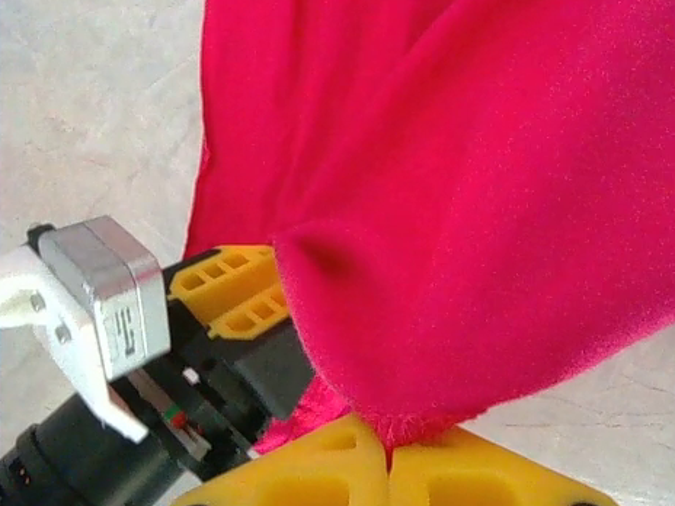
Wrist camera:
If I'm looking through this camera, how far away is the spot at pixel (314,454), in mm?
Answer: ~77 millimeters.
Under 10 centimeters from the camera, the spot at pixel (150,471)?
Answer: No.
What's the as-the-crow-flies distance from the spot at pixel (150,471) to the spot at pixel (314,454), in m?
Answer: ~0.175 meters.
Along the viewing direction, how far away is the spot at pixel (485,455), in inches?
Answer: ~2.9 inches.
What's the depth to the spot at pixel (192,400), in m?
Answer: ~0.219 meters.
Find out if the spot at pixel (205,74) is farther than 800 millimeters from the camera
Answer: No.
